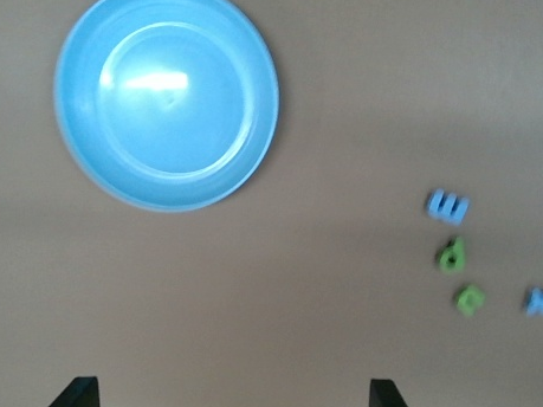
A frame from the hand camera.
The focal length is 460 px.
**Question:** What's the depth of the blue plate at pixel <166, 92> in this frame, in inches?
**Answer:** roughly 17.0in

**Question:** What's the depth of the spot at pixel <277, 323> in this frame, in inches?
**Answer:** roughly 19.3in

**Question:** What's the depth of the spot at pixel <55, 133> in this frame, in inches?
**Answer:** roughly 17.4in

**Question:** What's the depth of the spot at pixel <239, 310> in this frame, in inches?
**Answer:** roughly 19.1in

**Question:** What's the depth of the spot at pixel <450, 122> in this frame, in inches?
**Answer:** roughly 17.5in

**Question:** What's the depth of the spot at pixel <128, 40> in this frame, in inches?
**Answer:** roughly 16.5in

